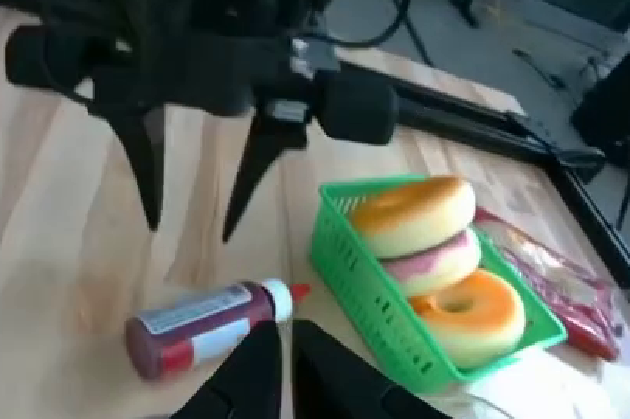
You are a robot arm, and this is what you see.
(1) If a vertical line is drawn on the image halfway between the white cap at (275, 287) and the doughnut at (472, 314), is the doughnut to its right or left?
Solution: Right.
(2) When listing objects in order starting from the image's left edge, does the doughnut come after or before the gripper?
Solution: After.
(3) Suppose two copies of the bottle at (185, 334) slid sideways at the same speed in opposite directions. Which way, left or right, is the one that exits the photo first going?
Solution: Left.
